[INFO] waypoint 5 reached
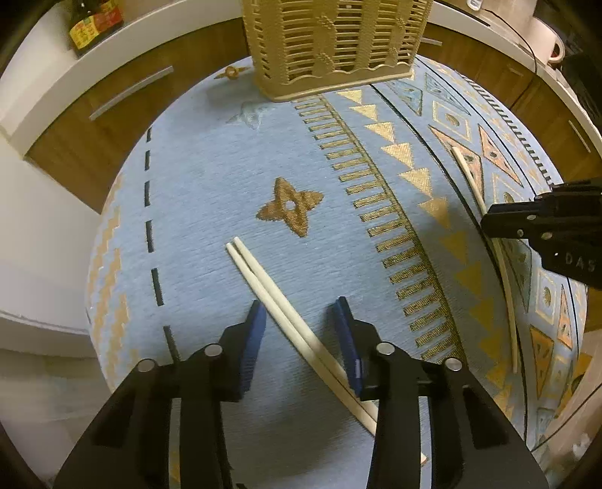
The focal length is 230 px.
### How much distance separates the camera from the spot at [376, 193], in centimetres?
14.6

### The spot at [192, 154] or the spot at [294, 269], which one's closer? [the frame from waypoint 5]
spot at [294, 269]

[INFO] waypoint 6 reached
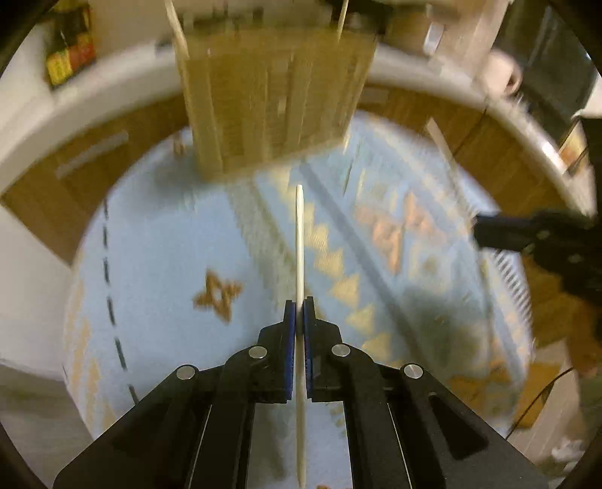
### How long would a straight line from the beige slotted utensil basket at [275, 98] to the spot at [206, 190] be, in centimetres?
11.6

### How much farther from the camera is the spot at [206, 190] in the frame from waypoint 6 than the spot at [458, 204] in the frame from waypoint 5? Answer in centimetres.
7.6

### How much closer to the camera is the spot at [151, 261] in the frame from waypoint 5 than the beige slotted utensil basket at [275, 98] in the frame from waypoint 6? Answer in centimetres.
2.1

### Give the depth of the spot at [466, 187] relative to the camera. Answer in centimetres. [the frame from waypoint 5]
14.8

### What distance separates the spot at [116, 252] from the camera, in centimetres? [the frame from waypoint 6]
17.3

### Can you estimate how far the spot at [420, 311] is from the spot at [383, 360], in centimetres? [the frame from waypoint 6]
6.0

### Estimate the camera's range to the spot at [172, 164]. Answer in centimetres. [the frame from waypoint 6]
23.1

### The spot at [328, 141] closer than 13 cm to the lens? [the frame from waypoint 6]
No

